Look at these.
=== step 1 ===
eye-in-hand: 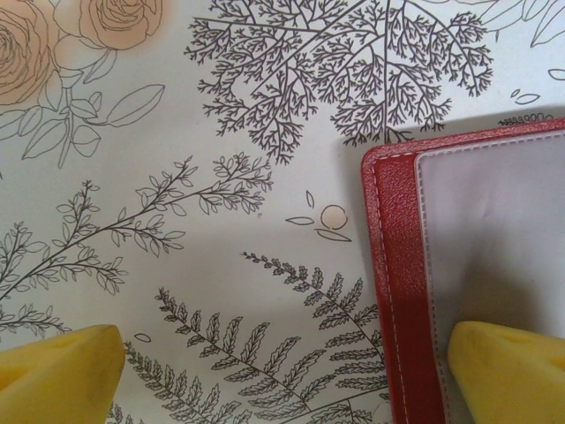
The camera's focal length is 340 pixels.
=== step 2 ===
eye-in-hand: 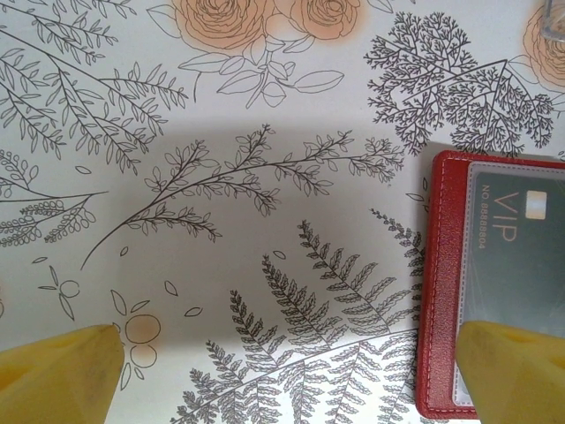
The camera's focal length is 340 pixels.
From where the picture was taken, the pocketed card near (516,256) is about 134 mm away.
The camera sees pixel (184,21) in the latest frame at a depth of 132 mm.
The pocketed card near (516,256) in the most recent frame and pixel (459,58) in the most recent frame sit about 84 mm from each other.
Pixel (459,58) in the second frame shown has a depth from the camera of 143 mm.
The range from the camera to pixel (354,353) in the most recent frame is 135 mm.
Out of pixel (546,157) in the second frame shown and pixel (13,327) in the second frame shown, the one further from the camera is pixel (546,157) in the second frame shown.
